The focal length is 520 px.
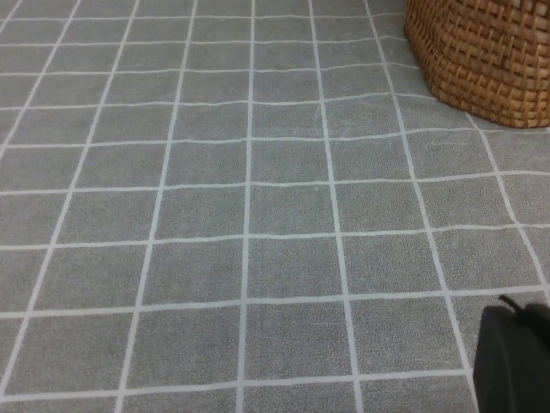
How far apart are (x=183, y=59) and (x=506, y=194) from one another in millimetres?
242

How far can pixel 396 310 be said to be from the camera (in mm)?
229

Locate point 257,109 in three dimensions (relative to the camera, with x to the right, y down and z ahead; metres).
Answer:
(-0.011, -0.063, 0.339)

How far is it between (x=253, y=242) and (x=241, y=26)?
8.90 inches

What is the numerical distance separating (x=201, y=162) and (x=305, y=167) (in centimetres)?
6.0

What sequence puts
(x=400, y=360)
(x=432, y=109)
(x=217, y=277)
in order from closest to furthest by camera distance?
(x=400, y=360) < (x=217, y=277) < (x=432, y=109)

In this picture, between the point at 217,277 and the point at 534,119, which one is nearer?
the point at 217,277

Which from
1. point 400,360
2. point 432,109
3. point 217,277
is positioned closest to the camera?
point 400,360

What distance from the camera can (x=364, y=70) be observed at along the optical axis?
0.370m

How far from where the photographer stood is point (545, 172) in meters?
0.292

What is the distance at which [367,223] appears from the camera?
0.267 metres

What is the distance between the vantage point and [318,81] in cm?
36.1

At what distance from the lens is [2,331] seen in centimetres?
22.7

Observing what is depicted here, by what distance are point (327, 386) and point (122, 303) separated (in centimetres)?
9.8

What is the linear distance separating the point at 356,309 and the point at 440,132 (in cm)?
14.6

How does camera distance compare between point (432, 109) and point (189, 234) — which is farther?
point (432, 109)

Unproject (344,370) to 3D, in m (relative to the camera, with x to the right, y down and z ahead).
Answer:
(0.028, 0.067, 0.210)

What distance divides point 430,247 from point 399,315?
45mm

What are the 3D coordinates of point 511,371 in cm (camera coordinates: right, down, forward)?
(3.9, 2.7, 8.3)

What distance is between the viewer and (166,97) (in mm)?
350

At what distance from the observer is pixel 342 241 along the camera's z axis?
25.9 centimetres

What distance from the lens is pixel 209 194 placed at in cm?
28.5

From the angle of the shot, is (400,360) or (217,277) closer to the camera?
(400,360)
